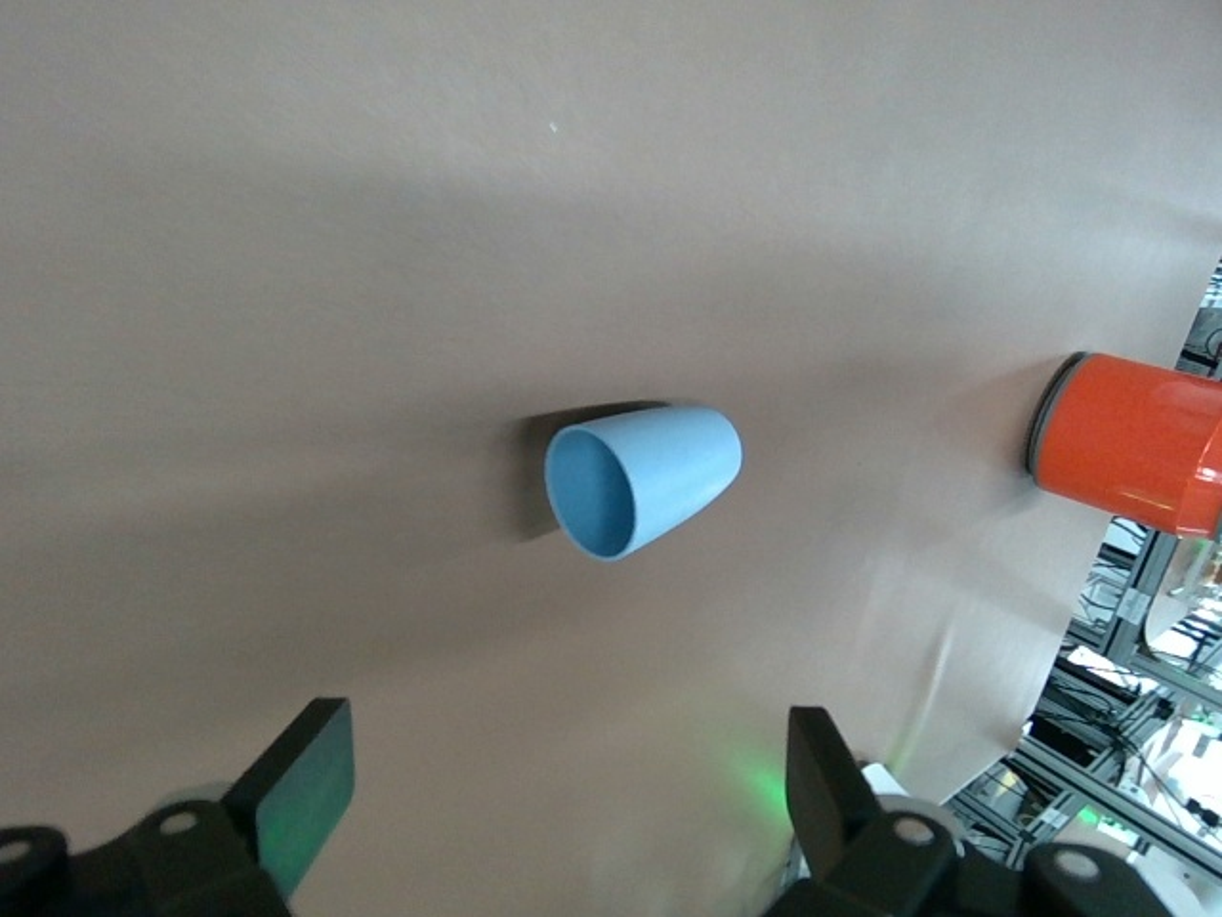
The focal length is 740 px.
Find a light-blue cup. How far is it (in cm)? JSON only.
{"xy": [631, 476], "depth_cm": 38.9}
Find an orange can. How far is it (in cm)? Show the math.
Position in the image: (1127, 434)
Edges: (1117, 513), (1153, 367)
Span in the image = sqrt((1153 - 1117)^2 + (513 - 367)^2) = 150 px
True span: about 17.0 cm
Depth = focal length * true span / span in the image = 740 * 17.0 / 150 = 83.9 cm
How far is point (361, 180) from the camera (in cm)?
31.7
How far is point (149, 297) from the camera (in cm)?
28.3
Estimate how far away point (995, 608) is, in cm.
104.4
